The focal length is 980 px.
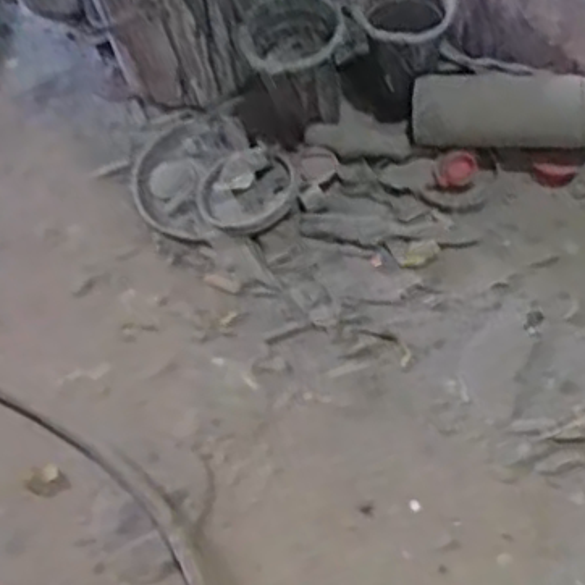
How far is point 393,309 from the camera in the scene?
90.0 centimetres

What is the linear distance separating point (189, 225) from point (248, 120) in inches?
5.33

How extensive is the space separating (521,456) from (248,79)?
19.22 inches

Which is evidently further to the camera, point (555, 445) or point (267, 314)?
point (267, 314)

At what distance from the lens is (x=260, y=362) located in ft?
2.906

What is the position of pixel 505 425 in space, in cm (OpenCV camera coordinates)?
(18.0, 11.3, 82.6)

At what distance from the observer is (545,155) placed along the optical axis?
935 mm

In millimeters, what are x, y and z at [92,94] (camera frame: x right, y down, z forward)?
(-210, -209, 1046)

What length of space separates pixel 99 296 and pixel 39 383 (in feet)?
0.333

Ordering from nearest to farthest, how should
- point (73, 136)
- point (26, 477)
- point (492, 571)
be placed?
point (492, 571)
point (26, 477)
point (73, 136)

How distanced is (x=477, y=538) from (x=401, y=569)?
0.065 metres

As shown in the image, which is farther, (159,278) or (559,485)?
(159,278)

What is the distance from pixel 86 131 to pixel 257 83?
183 mm

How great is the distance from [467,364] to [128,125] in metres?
0.439

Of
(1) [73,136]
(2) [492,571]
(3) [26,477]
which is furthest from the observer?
(1) [73,136]

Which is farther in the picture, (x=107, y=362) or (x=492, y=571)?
(x=107, y=362)

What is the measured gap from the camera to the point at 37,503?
851 mm

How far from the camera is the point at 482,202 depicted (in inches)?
36.66

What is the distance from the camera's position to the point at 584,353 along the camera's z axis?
33.39 inches

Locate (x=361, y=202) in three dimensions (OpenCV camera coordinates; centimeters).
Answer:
(6.7, -8.7, 95.0)

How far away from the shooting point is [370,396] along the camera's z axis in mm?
851

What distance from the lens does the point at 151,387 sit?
890 millimetres

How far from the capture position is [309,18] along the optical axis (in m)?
0.933
